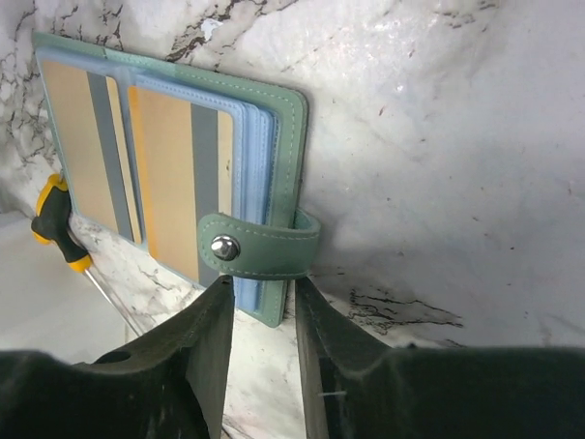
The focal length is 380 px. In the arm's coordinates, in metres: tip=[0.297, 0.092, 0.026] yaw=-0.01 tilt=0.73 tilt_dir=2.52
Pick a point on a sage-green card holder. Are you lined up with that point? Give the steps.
Sage-green card holder: pixel (270, 253)
Going straight down, the gripper lands at: (277, 274)
Error right in the image ≈ 0.012 m
Error up in the image ≈ 0.022 m
Image right, in the arm's axes = (cos(yaw), sin(yaw)) = (cos(-0.01), sin(-0.01)) = (1.000, -0.010)
Image up, in the arm's axes = (-sin(yaw), cos(yaw)) = (0.010, 1.000)
Move = error right × image right + error up × image up = 0.012 × (1.000, -0.010) + 0.022 × (0.010, 1.000) = (0.012, 0.022) m
New position = tip + move = (0.297, 0.092) + (0.012, 0.022) = (0.309, 0.114) m
Length of the move = √(0.012² + 0.022²) = 0.025 m
Lined up (within 0.02 m)? 0.025 ≥ 0.02, so no
